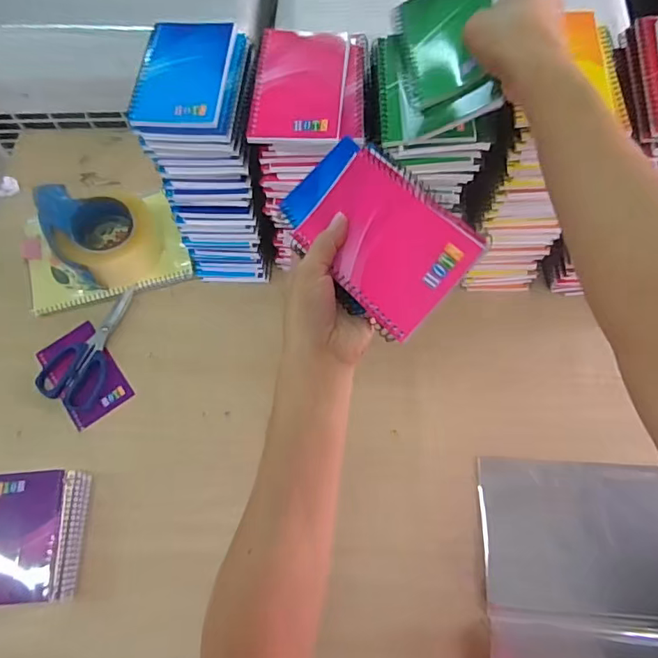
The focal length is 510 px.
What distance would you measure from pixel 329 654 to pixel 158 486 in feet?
0.881

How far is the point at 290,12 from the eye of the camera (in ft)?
2.459

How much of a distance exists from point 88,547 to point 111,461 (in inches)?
3.87

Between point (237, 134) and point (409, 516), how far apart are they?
0.442m

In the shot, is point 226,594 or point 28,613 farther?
point 28,613

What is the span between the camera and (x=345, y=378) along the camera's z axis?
352mm

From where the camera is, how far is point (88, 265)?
0.657 metres

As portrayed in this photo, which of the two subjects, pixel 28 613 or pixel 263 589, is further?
pixel 28 613

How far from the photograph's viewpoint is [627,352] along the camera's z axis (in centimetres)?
27.6

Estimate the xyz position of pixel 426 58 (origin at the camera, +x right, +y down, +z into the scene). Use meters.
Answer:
(0.085, -0.235, 0.454)

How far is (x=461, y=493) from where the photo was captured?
571 mm

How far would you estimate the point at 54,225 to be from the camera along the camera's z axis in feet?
2.175

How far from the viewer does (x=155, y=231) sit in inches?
28.05

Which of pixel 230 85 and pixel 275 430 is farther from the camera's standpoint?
pixel 230 85

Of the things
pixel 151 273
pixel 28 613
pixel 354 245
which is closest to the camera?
pixel 354 245

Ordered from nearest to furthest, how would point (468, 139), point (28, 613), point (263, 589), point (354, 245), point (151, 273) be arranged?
point (263, 589) < point (354, 245) < point (468, 139) < point (28, 613) < point (151, 273)

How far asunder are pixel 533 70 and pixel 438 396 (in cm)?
38.0

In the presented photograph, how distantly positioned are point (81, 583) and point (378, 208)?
0.519 m

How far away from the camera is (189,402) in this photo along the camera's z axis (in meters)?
0.637

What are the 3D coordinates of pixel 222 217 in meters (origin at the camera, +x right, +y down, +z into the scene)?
(-0.122, -0.126, 0.580)

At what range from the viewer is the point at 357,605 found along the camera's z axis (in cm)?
53.7

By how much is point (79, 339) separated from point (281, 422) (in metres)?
0.441

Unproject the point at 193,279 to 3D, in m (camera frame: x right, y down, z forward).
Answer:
(-0.188, -0.068, 0.701)
